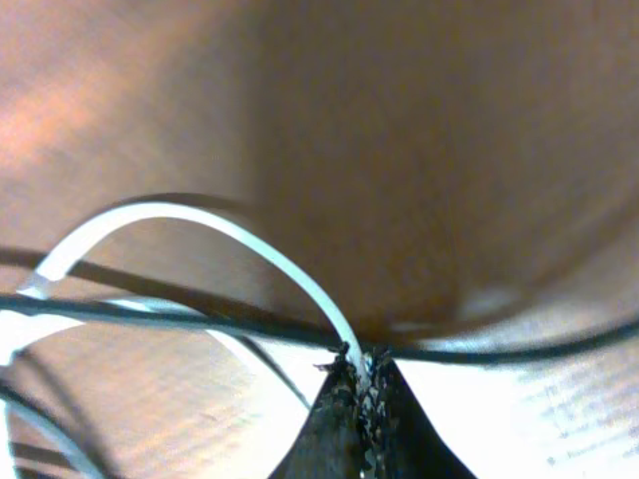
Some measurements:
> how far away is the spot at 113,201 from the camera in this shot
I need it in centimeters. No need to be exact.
12
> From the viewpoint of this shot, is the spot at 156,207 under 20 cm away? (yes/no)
Yes
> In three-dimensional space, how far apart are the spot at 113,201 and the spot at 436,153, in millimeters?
84
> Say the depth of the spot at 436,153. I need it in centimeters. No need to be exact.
10
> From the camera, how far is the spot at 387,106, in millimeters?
101
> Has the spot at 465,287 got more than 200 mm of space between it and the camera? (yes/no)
No
